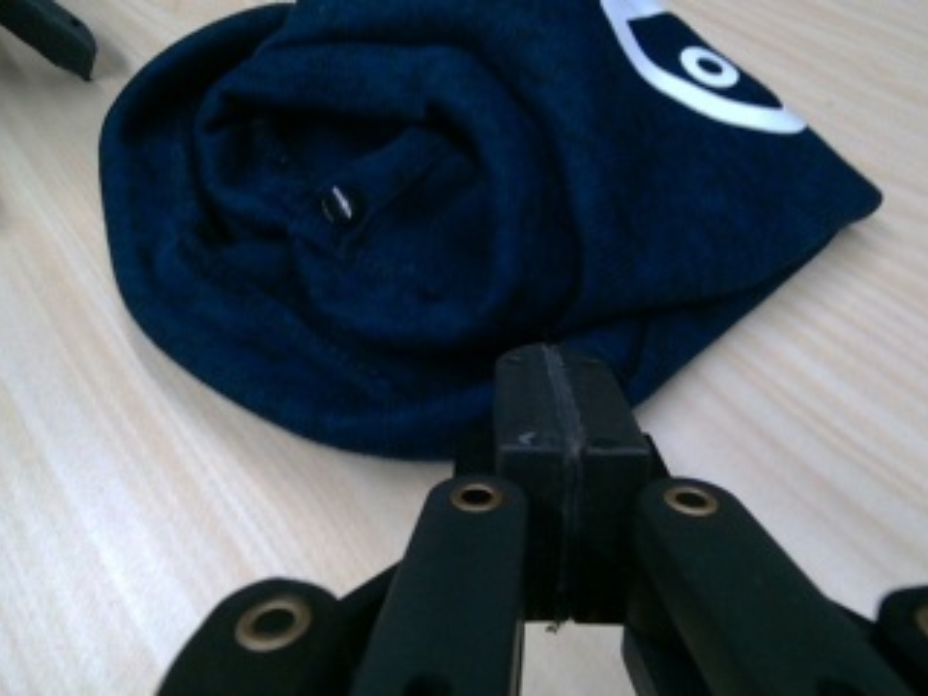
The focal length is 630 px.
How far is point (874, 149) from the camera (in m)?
0.225
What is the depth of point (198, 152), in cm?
20.9
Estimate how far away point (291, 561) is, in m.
0.158
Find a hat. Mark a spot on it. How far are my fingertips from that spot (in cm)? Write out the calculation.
Where the fingertips would meet: at (532, 396), depth ≈ 11.2 cm
Hat: at (427, 181), depth ≈ 18.7 cm
Ahead = object depth − fingertip depth = 18.7 − 11.2 = 7.5 cm
Right of the fingertips ≈ -2.5 cm
Down from the fingertips ≈ -5.8 cm
Total distance = √(ahead² + right² + down²) = √(7.5² + (-2.5)² + (-5.8)²) = 9.8 cm
